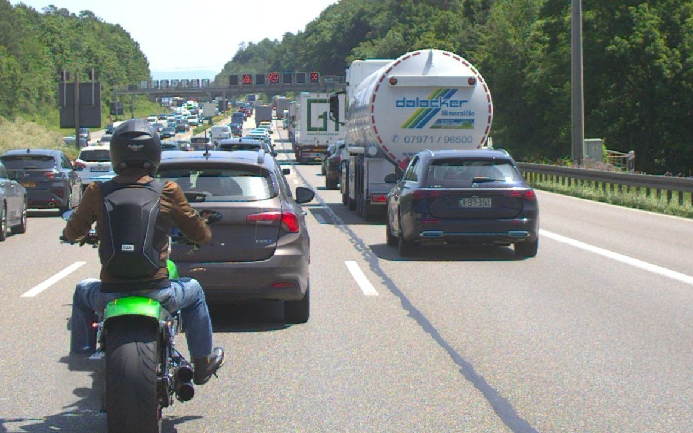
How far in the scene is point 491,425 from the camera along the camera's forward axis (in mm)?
11375

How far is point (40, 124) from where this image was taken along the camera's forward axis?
6790 cm

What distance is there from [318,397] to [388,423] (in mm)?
1173

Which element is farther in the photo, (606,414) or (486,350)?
(486,350)

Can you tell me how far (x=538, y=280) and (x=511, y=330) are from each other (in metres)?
6.26

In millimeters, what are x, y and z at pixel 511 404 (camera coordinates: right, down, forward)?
(995, 1122, 12319)

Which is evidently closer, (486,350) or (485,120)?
(486,350)

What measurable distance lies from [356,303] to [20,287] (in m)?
4.16

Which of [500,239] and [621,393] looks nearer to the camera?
[621,393]

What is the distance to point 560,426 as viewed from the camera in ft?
37.3

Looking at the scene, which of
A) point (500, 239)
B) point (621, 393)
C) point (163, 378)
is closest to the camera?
point (163, 378)

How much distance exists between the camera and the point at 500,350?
15.5 m

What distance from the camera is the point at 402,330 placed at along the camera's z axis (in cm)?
1706

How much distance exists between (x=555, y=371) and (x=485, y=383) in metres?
0.83

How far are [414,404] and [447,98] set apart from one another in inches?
1065

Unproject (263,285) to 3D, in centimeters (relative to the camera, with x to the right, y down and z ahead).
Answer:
(-67, 56, 1646)

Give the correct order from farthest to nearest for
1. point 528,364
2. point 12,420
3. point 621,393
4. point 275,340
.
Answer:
point 275,340 > point 528,364 > point 621,393 > point 12,420

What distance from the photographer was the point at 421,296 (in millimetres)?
20631

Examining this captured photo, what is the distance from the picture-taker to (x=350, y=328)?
1779 centimetres

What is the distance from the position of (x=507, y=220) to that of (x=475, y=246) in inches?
35.9

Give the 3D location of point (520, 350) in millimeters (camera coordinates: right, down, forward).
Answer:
(1315, 1006, 15526)

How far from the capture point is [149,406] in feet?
32.0

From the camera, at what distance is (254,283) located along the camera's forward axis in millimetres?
16417
